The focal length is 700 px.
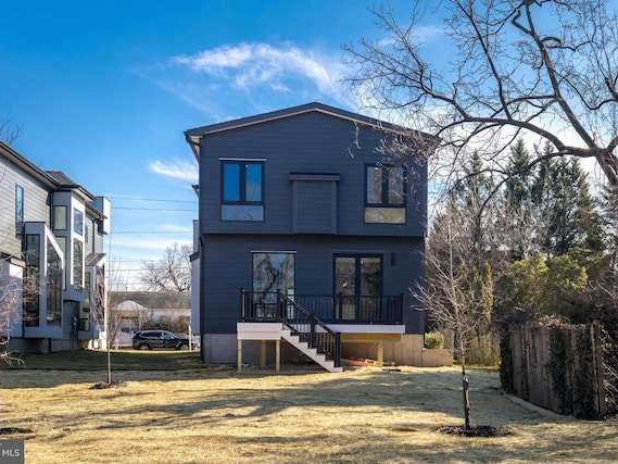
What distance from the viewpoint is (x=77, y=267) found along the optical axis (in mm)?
32933

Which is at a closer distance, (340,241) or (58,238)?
(340,241)

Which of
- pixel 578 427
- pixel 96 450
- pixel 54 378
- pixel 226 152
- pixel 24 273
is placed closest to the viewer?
pixel 96 450

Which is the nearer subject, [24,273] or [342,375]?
[342,375]

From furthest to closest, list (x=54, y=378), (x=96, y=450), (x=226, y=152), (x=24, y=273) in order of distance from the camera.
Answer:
(x=24, y=273) → (x=226, y=152) → (x=54, y=378) → (x=96, y=450)

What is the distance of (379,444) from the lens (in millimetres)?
8830

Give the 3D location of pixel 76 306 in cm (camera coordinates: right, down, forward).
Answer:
(-1127, 363, 3362)

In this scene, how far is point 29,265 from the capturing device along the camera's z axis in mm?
26841

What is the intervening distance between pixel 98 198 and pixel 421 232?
23.1 m

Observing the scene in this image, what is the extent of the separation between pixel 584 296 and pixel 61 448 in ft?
29.4

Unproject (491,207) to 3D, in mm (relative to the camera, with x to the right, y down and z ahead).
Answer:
(8767, -1201, 33663)

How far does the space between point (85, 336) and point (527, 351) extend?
1032 inches

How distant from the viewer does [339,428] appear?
9970 mm

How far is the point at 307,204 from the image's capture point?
2185cm

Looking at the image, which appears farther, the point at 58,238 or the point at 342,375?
the point at 58,238

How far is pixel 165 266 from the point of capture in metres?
74.6

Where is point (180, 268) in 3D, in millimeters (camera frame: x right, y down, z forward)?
(-13630, 3926, 73892)

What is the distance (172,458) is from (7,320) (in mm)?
4139

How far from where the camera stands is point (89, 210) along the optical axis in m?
36.4

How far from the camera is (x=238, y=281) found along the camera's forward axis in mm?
21964

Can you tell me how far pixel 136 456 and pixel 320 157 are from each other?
15.4 meters

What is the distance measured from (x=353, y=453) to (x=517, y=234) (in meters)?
32.0

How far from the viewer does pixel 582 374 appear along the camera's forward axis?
11.0m
